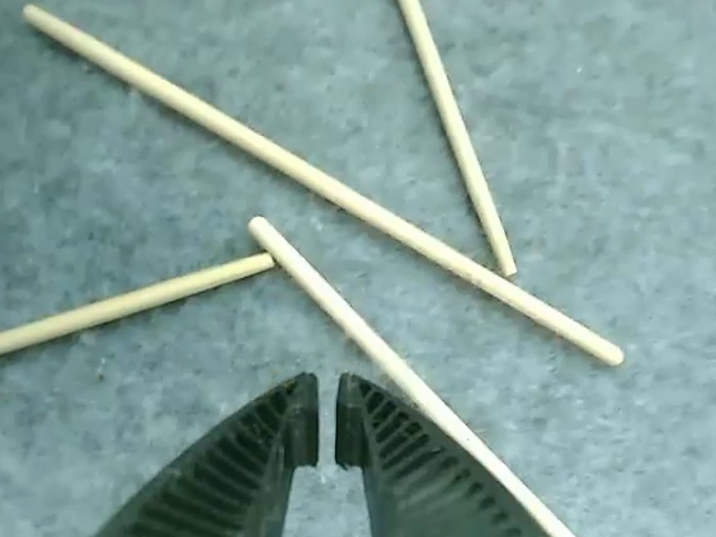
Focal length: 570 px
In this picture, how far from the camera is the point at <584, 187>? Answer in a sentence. From the look of it, the point at <584, 187> is 0.175 metres from the camera.
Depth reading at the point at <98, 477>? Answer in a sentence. The camera sees the point at <98, 477> at a depth of 0.148 metres.
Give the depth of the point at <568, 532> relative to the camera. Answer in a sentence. The z-distance from the camera to the point at <568, 532> is 0.164 metres.
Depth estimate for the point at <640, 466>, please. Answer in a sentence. The point at <640, 466> appears at a camera distance of 0.170 metres.
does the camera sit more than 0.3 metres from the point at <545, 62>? No.
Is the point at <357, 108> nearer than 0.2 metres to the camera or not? Yes.
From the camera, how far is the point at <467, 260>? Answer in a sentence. The camera sees the point at <467, 260> at a depth of 0.164 metres.
